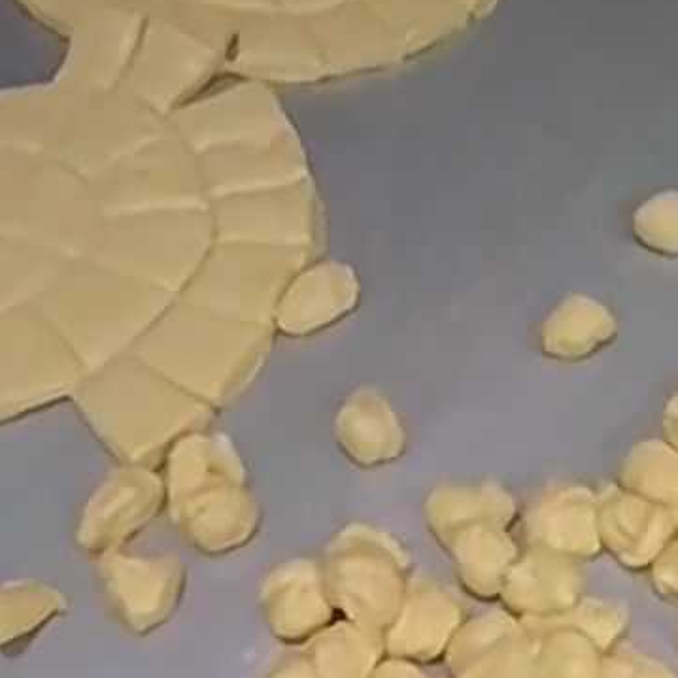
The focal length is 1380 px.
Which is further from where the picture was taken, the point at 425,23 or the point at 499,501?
the point at 425,23

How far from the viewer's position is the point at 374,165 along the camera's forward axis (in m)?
0.719

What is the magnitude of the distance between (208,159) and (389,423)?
205mm

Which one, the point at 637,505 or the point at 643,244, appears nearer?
the point at 637,505

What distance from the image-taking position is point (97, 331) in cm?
65.6

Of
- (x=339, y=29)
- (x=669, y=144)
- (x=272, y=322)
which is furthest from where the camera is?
(x=339, y=29)

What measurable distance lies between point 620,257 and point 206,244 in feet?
0.659

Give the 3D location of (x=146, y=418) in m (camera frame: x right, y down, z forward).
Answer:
(-0.084, 0.035, 0.604)

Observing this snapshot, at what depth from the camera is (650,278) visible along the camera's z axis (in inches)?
25.81

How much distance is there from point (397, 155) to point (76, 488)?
253 mm

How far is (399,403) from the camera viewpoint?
60.6 cm

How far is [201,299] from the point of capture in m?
0.655

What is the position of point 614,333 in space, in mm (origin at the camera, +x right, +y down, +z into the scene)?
(127, -3, 629)

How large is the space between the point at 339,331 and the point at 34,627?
0.188 metres

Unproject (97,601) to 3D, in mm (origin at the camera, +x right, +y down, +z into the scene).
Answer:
(-97, 106, 558)

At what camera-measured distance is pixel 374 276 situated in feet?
2.150

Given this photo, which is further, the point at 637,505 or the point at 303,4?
the point at 303,4

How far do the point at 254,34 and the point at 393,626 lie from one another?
1.294ft

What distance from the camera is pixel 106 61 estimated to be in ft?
2.555

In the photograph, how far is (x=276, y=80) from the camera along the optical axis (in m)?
0.769

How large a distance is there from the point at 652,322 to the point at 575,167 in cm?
10.5

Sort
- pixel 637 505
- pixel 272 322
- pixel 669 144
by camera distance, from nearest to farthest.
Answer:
pixel 637 505 → pixel 272 322 → pixel 669 144

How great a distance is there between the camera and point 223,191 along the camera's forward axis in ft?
2.325
